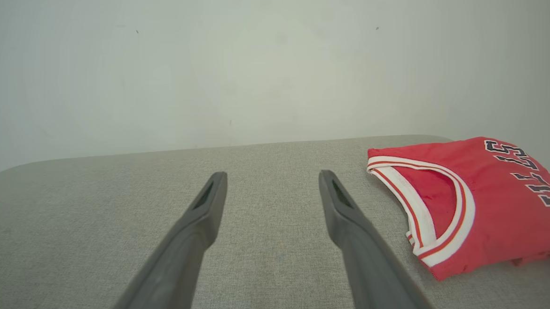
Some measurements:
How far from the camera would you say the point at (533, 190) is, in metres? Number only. 0.208
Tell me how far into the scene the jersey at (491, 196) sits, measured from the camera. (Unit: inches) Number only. 8.2
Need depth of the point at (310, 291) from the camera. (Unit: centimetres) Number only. 19.2
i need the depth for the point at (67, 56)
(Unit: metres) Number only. 0.606
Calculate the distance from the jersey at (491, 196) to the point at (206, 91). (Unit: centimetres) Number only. 61.1
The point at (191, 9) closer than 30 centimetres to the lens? no
